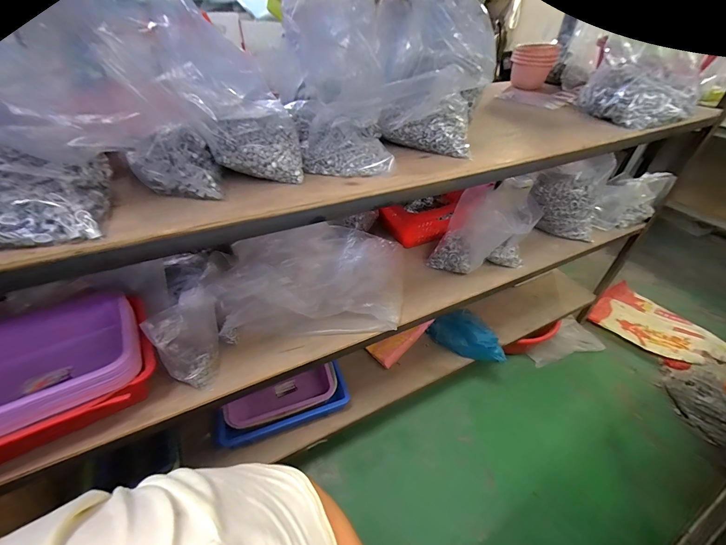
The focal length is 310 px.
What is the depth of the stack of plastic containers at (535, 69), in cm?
109.4
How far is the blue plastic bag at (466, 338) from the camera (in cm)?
113.9
